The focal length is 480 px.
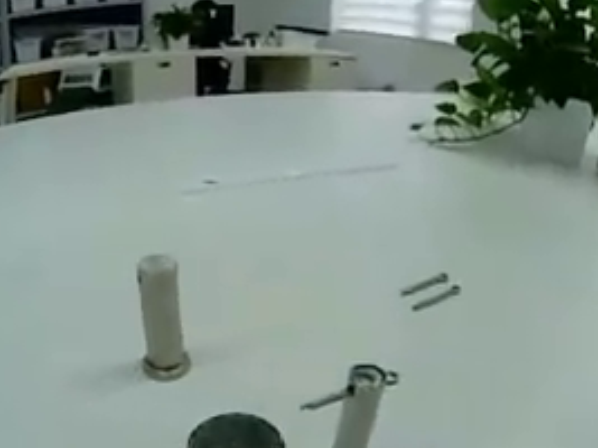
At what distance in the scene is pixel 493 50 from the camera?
29.88 inches

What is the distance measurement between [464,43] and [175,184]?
2.079 ft

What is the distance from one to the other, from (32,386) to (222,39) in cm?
365.6

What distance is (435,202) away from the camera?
1.691 ft

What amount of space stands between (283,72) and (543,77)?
301.3cm

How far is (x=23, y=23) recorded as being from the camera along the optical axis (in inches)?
156.54

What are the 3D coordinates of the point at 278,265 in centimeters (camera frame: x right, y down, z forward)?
(-1.5, 3.1, 35.7)

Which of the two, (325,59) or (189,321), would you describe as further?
(325,59)

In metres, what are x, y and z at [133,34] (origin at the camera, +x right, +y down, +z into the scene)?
(-1.691, -2.107, 4.651)

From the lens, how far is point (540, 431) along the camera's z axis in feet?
0.71

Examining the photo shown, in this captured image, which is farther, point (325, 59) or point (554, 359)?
point (325, 59)

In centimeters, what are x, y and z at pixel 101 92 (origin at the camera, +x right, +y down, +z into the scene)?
(-180.1, -129.8, 412.3)

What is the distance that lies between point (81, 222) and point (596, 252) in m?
0.53

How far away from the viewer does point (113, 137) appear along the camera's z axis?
71.5cm

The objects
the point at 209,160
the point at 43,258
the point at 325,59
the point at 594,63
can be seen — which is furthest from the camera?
the point at 325,59

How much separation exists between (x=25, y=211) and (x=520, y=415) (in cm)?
46.9

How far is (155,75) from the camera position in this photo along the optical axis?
2.74m

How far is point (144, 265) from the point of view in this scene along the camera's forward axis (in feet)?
0.72

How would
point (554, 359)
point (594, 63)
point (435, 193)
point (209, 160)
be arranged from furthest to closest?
point (594, 63)
point (209, 160)
point (435, 193)
point (554, 359)

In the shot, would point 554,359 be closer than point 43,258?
Yes

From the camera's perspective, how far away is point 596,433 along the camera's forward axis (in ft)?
0.71

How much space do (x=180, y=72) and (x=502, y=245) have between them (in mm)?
2710

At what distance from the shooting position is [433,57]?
3.22m
